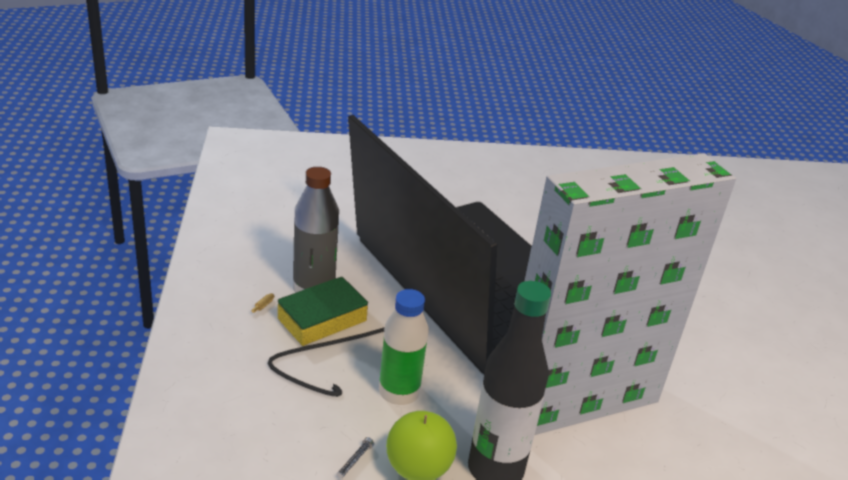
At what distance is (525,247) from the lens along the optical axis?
48.69 inches

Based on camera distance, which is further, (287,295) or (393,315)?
(287,295)

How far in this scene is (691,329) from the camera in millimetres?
1144

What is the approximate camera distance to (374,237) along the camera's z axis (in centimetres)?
117.5

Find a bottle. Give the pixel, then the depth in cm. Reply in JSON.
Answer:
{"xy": [404, 349], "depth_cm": 93.6}

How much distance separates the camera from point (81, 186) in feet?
8.90

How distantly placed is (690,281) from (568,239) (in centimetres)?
18.5

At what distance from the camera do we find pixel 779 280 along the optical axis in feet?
4.12

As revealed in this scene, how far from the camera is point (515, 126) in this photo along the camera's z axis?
3.33 metres

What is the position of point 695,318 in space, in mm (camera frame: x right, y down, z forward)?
(353, 102, 1163)

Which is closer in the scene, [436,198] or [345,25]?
[436,198]

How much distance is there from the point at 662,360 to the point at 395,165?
14.64 inches

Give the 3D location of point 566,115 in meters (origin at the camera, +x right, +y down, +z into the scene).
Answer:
(0.550, -0.481, 3.450)

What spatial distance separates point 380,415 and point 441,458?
12.2cm

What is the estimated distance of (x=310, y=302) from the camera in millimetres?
1062

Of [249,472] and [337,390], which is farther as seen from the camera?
[337,390]

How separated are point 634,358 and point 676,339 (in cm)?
5.3

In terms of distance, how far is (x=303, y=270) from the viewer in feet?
3.58

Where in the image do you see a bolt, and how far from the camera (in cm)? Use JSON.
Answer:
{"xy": [356, 456], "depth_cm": 90.5}
